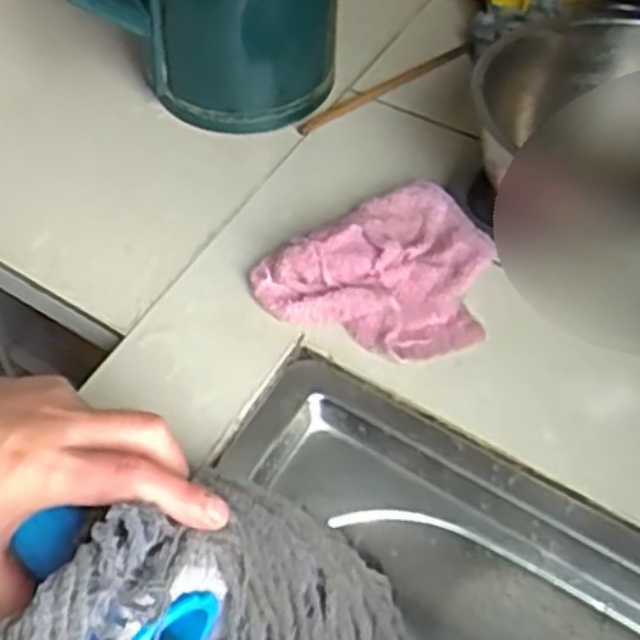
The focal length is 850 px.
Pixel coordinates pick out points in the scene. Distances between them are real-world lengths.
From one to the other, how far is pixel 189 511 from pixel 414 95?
386mm

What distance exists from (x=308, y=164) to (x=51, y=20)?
293 millimetres

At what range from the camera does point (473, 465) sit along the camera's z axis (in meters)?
0.483

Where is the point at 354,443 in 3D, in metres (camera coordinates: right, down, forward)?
(0.018, 0.068, 0.500)

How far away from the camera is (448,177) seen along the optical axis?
0.580 m

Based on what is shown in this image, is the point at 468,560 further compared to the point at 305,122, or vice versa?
the point at 305,122

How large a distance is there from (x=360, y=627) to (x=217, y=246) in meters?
0.237

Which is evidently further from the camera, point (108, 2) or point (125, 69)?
point (125, 69)

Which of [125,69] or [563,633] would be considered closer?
[563,633]

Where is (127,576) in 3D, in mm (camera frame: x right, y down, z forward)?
(-77, 100, 344)

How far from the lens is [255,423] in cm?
49.0

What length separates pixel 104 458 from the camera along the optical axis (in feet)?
1.224

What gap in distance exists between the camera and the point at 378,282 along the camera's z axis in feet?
1.691

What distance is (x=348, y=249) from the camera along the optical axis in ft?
1.689

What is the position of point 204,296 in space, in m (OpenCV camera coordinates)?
(-0.072, -0.015, 0.526)

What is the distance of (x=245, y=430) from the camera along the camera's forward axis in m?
0.486

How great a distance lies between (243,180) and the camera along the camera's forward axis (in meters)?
0.589

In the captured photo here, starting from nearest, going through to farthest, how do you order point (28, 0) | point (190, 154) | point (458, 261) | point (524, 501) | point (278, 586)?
point (278, 586) → point (524, 501) → point (458, 261) → point (190, 154) → point (28, 0)

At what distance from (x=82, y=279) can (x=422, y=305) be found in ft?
0.687

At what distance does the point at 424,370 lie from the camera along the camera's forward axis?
0.507 m

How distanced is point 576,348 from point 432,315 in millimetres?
87

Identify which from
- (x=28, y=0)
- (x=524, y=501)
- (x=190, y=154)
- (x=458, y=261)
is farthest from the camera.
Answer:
(x=28, y=0)

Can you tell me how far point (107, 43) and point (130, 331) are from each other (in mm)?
280
